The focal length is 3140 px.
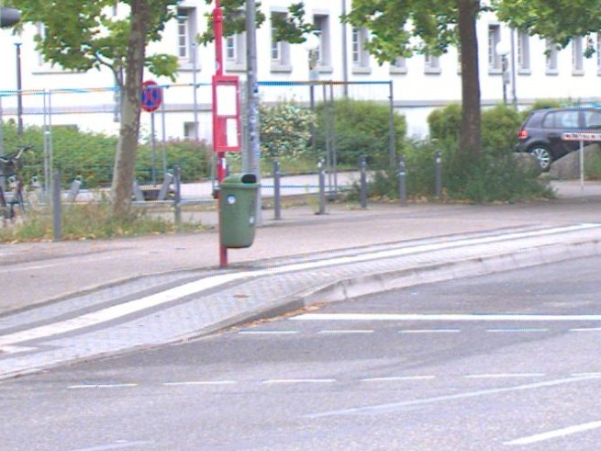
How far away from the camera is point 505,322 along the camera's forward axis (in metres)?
26.5

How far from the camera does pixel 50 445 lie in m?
16.9

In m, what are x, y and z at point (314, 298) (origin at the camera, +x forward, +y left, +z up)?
(28.19, -0.12, -0.64)

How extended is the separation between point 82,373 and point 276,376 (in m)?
1.96

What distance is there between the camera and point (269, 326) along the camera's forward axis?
87.4ft

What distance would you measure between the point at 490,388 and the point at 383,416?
218cm

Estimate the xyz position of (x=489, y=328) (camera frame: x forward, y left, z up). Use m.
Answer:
(26.02, -1.57, -0.85)

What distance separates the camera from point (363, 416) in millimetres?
18001

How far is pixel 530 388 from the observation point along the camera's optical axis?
64.5 feet

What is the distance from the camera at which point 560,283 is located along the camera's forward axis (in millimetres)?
31458

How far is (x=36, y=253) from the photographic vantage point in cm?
3449

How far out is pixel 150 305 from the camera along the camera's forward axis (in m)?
27.9

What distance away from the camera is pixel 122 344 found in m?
25.4

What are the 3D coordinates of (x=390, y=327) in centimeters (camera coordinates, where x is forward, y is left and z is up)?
(2653, -76, -85)
